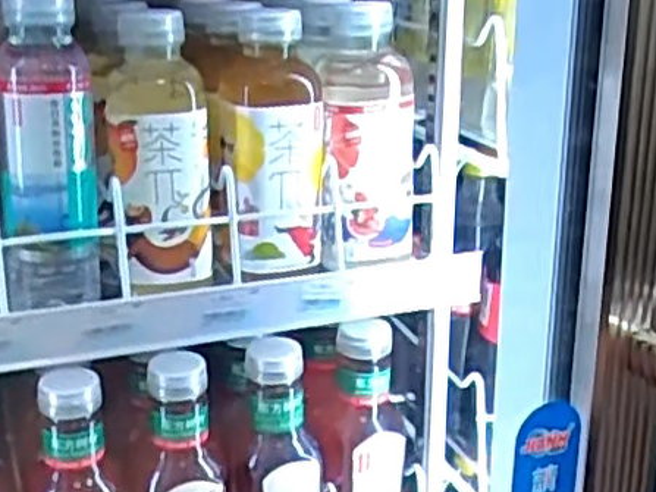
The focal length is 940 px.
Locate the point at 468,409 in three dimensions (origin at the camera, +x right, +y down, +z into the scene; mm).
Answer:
(120, 139, 803)

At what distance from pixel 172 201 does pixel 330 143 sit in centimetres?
12.0

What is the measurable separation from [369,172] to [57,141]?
8.28 inches

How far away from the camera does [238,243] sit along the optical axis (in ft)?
2.018

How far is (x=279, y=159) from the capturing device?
0.606 meters

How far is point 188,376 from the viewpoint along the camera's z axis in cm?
63.5

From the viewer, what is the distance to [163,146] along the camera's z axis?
0.576 metres

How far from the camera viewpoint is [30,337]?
0.542 meters

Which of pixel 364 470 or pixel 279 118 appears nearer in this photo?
pixel 279 118

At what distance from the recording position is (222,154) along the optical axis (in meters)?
0.629

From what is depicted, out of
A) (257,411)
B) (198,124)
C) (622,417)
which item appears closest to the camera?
(622,417)

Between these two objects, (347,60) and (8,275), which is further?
(347,60)

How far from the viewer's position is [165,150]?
0.577m

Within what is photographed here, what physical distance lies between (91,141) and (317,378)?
0.293m

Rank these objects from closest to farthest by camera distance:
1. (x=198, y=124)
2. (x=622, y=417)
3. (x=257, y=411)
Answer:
(x=622, y=417)
(x=198, y=124)
(x=257, y=411)

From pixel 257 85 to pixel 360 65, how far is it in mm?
79

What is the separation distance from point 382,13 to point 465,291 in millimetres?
196

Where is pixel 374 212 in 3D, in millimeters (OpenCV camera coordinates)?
(32, -23, 647)

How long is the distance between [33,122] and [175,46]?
10.1 cm

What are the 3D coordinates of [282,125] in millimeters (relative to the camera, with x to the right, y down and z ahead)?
(-29, -76, 595)

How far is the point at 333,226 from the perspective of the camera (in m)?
0.653

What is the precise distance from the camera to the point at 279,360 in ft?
2.168

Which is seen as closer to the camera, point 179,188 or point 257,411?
point 179,188
